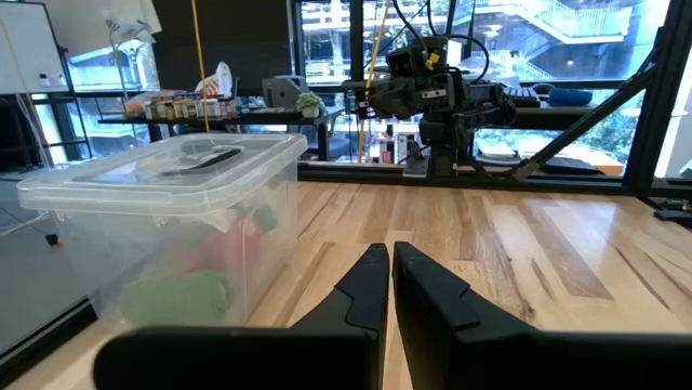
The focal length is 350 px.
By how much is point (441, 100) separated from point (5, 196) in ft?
14.274

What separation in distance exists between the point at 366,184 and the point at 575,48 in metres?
3.396

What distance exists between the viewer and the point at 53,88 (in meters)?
4.234

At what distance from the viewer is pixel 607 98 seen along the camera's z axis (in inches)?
25.47

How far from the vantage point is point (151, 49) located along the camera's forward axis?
4030mm

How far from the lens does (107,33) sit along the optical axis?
4.048 metres

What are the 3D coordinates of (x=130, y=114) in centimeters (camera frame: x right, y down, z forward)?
(-160.5, -62.1, 254.3)

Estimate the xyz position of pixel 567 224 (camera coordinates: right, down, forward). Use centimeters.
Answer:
(35.2, 4.1, 55.9)

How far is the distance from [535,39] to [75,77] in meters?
5.383

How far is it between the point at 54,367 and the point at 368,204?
489mm

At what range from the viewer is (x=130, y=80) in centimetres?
424.3

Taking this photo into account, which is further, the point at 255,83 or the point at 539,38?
the point at 255,83

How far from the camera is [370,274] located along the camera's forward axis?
80mm

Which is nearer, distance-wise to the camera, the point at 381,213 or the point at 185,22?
the point at 381,213

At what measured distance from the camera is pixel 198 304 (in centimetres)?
33.5

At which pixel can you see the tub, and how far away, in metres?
[162, 206], 0.266 metres

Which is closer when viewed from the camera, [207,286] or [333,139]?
[207,286]

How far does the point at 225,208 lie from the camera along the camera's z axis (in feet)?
0.946
